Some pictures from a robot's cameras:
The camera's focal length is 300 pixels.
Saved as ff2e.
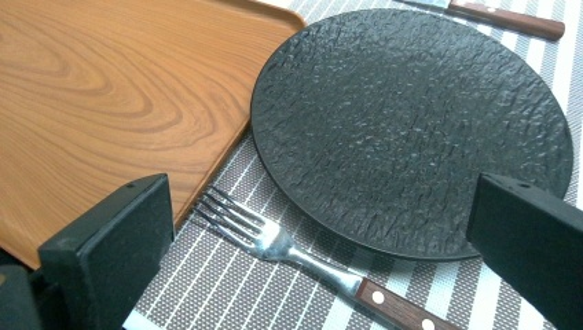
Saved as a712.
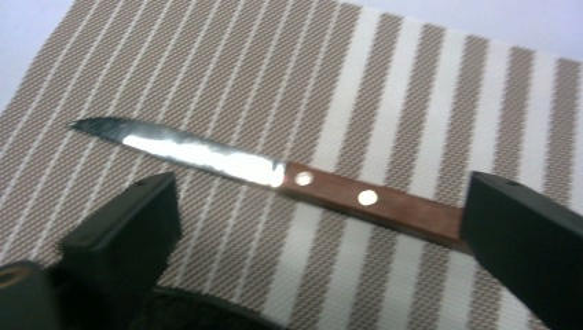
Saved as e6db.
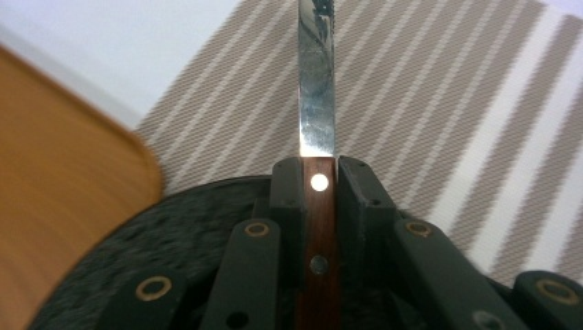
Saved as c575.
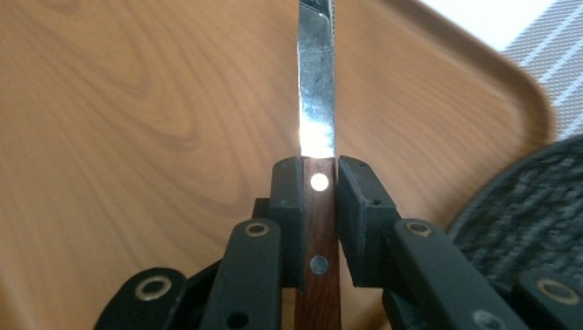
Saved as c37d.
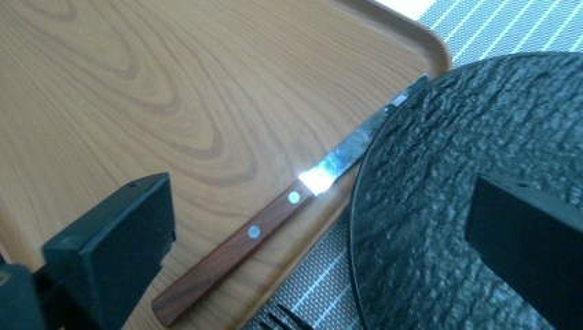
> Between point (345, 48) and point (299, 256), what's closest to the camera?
Point (299, 256)
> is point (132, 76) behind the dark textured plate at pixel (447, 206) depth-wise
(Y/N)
Y
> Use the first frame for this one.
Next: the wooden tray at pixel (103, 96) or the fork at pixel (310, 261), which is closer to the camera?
The fork
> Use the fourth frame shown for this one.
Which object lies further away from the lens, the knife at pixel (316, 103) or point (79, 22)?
Point (79, 22)
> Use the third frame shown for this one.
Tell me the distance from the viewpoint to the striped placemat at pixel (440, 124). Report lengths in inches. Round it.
6 in
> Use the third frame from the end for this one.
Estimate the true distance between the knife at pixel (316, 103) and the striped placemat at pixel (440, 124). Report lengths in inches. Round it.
3 in
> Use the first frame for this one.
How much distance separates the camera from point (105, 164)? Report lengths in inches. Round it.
8 in
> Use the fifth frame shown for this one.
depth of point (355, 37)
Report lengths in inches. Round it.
8 in
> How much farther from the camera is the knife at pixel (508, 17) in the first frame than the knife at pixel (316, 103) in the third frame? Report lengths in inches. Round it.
7 in
